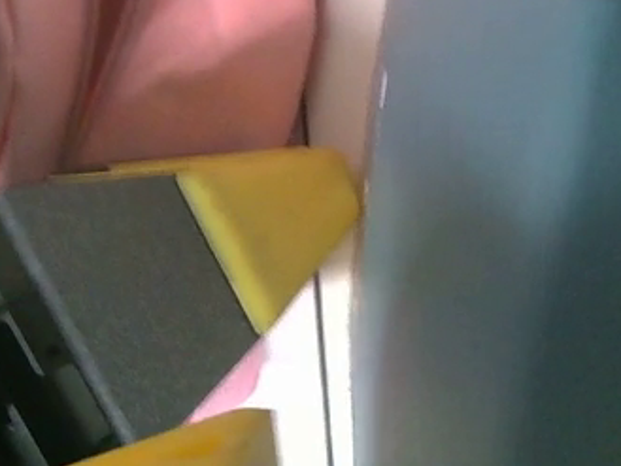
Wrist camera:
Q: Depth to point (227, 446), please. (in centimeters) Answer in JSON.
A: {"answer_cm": 8.1}
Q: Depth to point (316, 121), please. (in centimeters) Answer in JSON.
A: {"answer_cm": 22.8}
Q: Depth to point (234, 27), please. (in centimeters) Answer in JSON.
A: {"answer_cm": 20.8}
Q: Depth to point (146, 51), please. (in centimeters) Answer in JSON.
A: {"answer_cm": 21.5}
